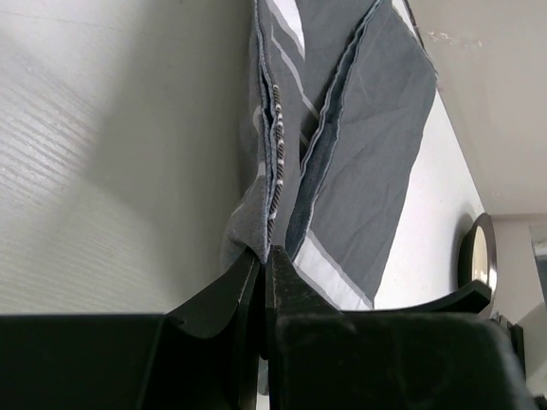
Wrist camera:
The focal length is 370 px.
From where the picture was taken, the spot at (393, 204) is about 43.9cm away.
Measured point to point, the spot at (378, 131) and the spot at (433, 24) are 25.5cm apart.
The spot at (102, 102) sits 18.4cm from the camera.
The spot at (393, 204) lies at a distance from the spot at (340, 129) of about 14.2cm.
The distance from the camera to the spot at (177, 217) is 21.4cm.
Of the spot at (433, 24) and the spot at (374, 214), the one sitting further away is the spot at (433, 24).
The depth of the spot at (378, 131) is 40.7cm.
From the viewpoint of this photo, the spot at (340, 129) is 34.4cm away.
